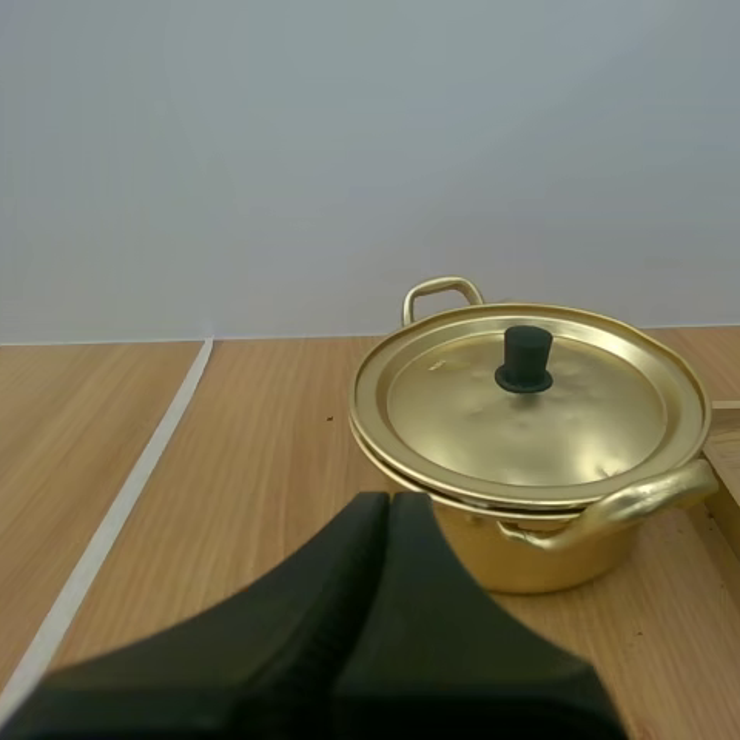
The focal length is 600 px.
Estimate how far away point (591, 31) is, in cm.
38.8
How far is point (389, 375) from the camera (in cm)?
30.5
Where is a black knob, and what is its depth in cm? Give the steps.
Pixel: (526, 356)
Opposite edges: (524, 326), (524, 393)
Apparent size = 393 − 326 = 67 px
Actual size ≈ 3.1 cm
Depth = focal length × actual size / apparent size = 600 × 3.1 / 67 = 27.8 cm
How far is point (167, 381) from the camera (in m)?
0.429
